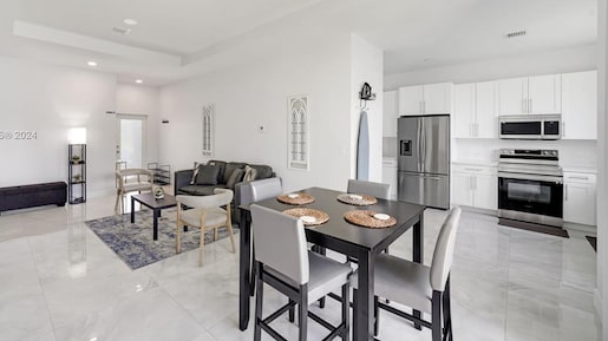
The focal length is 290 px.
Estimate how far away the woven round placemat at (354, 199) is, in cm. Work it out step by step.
Opposite edges: (337, 197), (377, 202)
True span ≈ 34.1 cm
Span in the image = √((377 − 337)² + (202 − 197)²) = 40 px
Distance from the camera = focal length × true span ÷ span in the image = 290 × 34.1 ÷ 40 = 247.2 cm
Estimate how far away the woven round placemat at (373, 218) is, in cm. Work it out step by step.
Opposite edges: (344, 215), (396, 222)
True span ≈ 34.6 cm
Span in the image = √((396 − 344)² + (222 − 215)²) = 52 px
Distance from the camera = focal length × true span ÷ span in the image = 290 × 34.6 ÷ 52 = 193.0 cm
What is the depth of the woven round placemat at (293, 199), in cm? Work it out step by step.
Opposite edges: (276, 199), (314, 199)
True span ≈ 32.5 cm
Span in the image = 314 − 276 = 38 px
Distance from the camera = focal length × true span ÷ span in the image = 290 × 32.5 ÷ 38 = 248.0 cm
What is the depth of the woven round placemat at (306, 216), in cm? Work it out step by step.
Opposite edges: (284, 212), (329, 219)
True span ≈ 32.0 cm
Span in the image = √((329 − 284)² + (219 − 212)²) = 46 px
Distance from the camera = focal length × true span ÷ span in the image = 290 × 32.0 ÷ 46 = 201.7 cm
